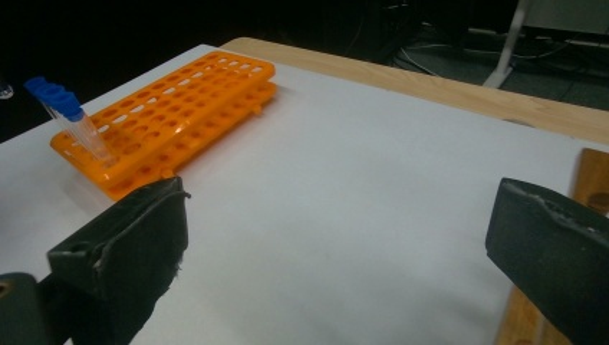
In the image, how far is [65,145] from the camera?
0.319m

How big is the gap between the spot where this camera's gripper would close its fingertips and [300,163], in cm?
21.7

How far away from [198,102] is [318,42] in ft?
4.402

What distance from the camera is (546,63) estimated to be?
1536mm

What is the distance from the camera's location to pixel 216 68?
0.410 m

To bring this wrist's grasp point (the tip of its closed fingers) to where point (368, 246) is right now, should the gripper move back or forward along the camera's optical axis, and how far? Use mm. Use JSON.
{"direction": "forward", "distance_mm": 136}

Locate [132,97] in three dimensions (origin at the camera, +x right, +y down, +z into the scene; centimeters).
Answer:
(-20.9, -9.3, 38.0)

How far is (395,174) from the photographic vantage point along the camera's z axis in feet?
0.987

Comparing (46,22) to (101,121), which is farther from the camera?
(46,22)

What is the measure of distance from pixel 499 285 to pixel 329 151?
7.53 inches

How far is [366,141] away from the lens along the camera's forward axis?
0.340m

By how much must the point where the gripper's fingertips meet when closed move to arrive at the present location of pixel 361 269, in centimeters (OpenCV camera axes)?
(3.5, 6.5, 12.3)

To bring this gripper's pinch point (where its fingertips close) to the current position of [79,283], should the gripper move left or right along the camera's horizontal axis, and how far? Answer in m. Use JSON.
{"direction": "left", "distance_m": 0.049}

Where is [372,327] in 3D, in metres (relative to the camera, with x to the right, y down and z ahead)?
(0.046, 0.102, 0.206)

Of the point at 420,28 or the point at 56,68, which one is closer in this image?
the point at 56,68

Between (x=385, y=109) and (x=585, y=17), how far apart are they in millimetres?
1415

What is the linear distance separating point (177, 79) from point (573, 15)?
1.575m

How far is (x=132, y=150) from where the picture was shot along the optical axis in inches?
12.14

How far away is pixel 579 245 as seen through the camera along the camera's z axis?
61 millimetres

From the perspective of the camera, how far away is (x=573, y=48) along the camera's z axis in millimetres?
1597

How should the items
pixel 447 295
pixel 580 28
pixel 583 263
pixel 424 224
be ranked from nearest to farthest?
pixel 583 263 < pixel 447 295 < pixel 424 224 < pixel 580 28

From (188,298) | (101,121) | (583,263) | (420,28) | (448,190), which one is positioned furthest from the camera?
(420,28)

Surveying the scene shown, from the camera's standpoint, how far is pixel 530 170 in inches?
11.17

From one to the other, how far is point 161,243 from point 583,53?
2153 millimetres

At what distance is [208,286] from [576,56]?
2047 mm

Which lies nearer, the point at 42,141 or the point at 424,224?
the point at 424,224

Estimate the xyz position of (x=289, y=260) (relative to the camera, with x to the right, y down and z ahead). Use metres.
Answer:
(-0.011, 0.070, 0.248)
